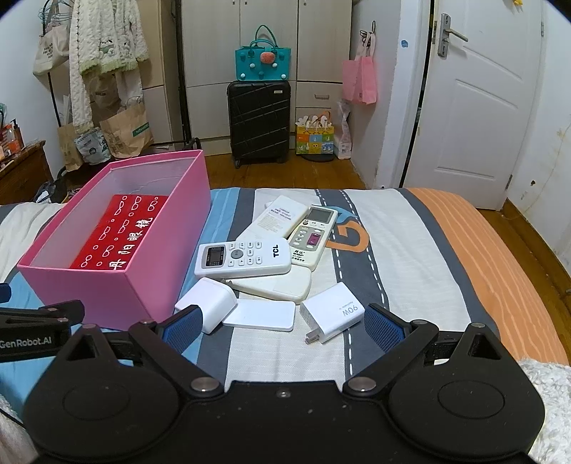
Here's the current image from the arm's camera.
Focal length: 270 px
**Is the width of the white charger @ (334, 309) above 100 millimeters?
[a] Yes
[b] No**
b

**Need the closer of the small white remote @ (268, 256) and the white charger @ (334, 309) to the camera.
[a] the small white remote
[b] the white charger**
b

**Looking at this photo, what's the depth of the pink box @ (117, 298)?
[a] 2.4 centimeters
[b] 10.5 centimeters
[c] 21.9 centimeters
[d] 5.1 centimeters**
c

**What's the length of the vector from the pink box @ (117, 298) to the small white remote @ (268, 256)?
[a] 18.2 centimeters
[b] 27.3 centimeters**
a

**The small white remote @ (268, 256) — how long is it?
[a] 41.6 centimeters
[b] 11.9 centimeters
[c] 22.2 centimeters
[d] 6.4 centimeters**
b

